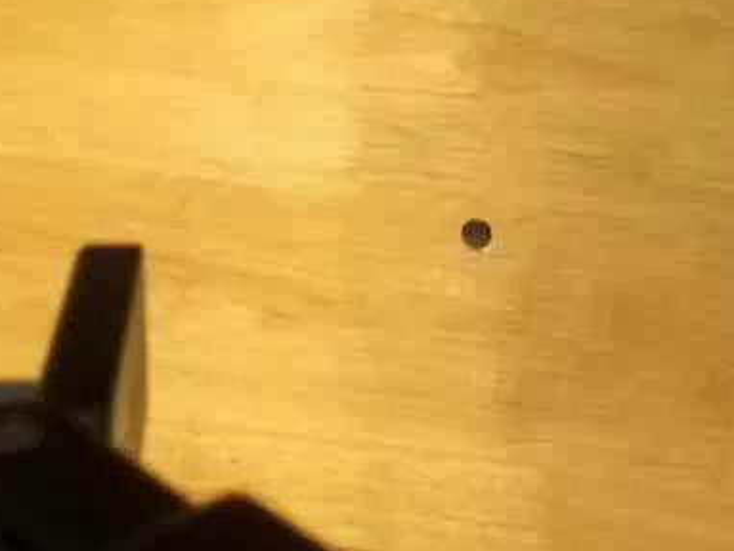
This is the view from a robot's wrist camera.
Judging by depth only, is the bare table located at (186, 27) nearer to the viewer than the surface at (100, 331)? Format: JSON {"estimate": false}
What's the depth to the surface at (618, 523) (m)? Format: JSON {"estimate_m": 0.445}
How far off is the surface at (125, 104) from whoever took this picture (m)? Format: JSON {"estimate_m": 0.437}
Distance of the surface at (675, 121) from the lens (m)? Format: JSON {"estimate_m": 0.412}
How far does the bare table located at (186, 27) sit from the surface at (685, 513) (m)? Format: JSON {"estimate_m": 0.212}
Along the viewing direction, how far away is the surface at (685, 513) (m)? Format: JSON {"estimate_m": 0.441}
